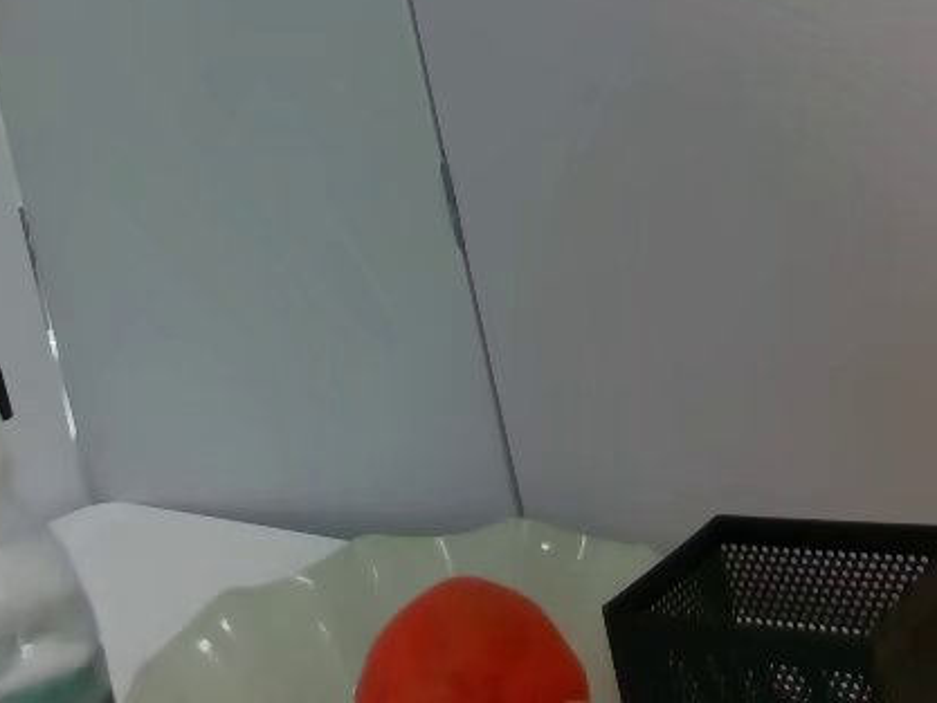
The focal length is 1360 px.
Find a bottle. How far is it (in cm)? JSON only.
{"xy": [1, 614], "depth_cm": 44.9}
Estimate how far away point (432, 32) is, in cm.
70.5
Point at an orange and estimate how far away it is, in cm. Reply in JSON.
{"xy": [470, 641], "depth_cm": 48.2}
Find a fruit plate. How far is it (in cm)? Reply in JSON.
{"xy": [286, 641], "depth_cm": 58.5}
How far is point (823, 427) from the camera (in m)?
0.589
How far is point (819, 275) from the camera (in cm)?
57.6
